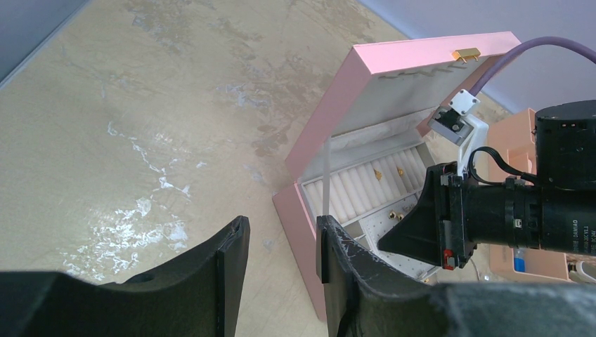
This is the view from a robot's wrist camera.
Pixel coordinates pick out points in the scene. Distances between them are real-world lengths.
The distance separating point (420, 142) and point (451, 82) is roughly twelve centimetres.
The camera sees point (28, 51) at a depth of thirty-four centimetres.
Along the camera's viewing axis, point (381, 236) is thirty-seven centimetres out.
